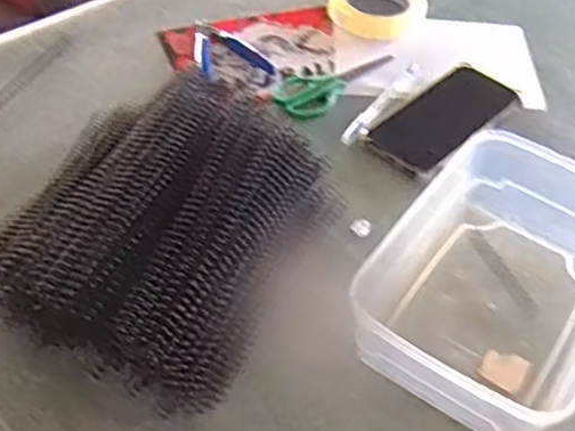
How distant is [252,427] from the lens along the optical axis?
0.49m

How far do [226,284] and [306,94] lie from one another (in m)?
0.28

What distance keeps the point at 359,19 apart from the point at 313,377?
18.37 inches

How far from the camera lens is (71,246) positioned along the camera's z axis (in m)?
0.49

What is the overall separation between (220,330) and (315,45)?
1.322 feet

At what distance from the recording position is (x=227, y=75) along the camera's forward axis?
74.8 cm

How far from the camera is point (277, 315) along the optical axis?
0.54m

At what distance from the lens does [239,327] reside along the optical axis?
0.53 m

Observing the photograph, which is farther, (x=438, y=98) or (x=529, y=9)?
(x=529, y=9)

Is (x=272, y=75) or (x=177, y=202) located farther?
(x=272, y=75)

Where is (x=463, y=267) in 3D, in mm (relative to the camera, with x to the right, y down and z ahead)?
(140, 41, 586)

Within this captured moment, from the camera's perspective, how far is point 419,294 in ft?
1.88

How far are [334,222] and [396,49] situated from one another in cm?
28.1

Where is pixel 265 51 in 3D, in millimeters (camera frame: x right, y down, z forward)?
(-24, -174, 793)

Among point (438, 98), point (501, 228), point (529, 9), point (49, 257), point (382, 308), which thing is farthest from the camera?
point (529, 9)

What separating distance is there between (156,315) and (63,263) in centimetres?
7.0

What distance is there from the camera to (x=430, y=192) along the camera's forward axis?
55.4 centimetres

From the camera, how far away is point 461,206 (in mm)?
630

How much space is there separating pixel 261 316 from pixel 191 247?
0.08 m

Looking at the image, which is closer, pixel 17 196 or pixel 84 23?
pixel 17 196

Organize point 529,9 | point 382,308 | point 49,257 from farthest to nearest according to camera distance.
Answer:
1. point 529,9
2. point 382,308
3. point 49,257

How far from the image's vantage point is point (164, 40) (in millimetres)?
783

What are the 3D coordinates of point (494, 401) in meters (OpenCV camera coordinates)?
(0.128, 0.115, 0.456)
